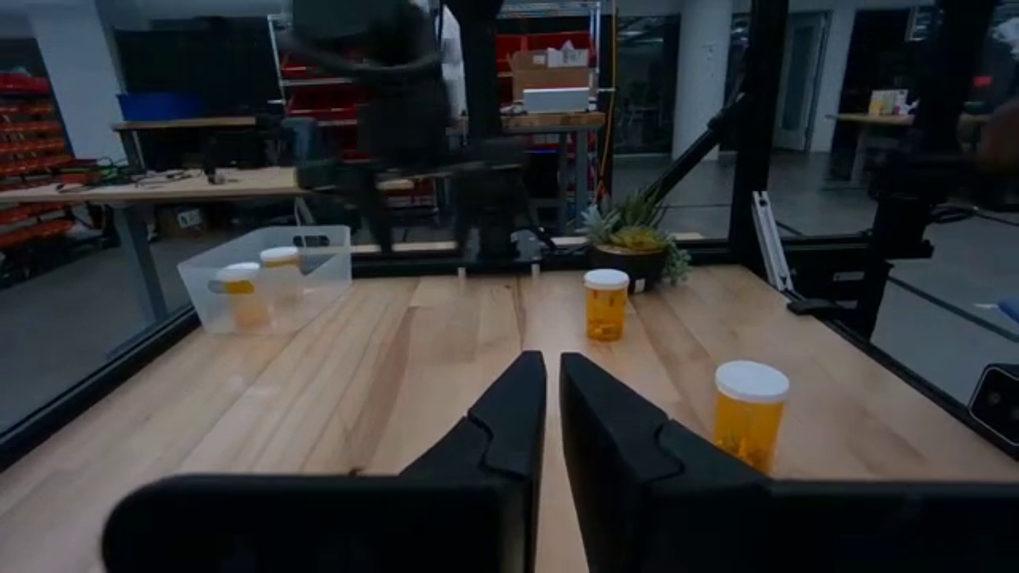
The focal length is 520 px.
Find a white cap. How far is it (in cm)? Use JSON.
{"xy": [752, 382], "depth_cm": 33.7}
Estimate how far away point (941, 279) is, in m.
2.679
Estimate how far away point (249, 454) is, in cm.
38.7
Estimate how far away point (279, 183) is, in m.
2.055
